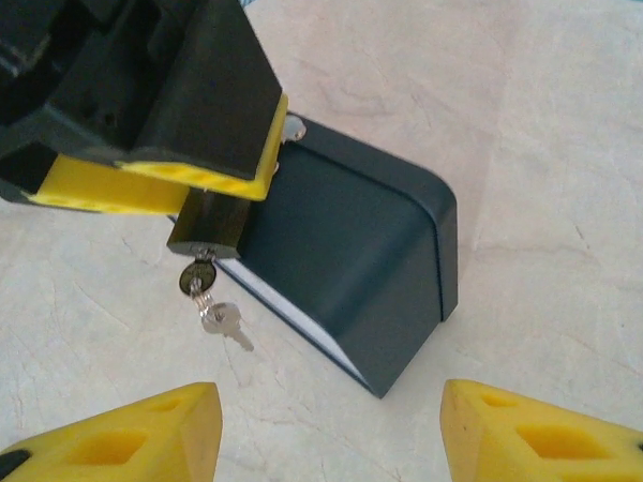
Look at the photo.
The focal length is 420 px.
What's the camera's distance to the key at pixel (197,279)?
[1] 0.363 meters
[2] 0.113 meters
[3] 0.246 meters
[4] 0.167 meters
[4] 0.167 meters
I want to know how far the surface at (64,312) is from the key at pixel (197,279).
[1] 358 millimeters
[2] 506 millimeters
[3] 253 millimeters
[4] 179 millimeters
[3] 253 millimeters
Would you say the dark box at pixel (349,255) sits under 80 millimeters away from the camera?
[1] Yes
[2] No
[2] No
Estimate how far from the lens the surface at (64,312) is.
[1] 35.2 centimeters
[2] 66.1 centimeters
[1] 35.2 centimeters
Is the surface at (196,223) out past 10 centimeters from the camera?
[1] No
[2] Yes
[2] Yes
